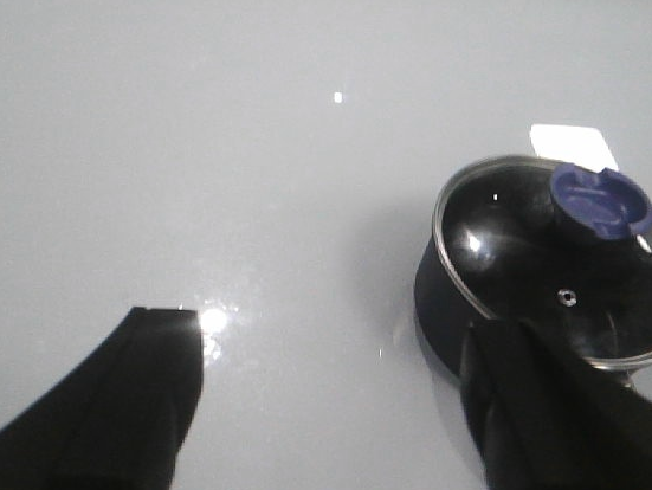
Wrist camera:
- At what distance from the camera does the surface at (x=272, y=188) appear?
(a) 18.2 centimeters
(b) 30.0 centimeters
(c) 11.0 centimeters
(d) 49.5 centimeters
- d
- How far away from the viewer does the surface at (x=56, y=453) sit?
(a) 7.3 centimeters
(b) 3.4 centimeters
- a
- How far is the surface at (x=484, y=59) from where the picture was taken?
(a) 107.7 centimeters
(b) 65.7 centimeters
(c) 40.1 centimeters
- b
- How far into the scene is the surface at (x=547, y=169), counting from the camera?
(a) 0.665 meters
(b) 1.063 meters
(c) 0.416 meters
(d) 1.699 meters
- c
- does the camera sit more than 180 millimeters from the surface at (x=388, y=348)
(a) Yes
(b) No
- a
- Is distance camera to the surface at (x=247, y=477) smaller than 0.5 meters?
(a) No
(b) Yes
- b
